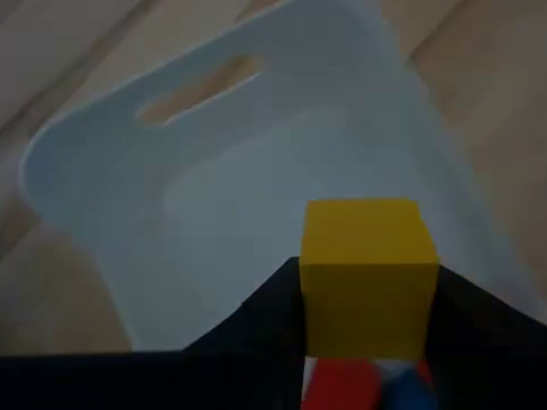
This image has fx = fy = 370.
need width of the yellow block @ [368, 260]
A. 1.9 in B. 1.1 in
B
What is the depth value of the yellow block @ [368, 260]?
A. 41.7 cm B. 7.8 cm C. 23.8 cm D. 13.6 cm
B
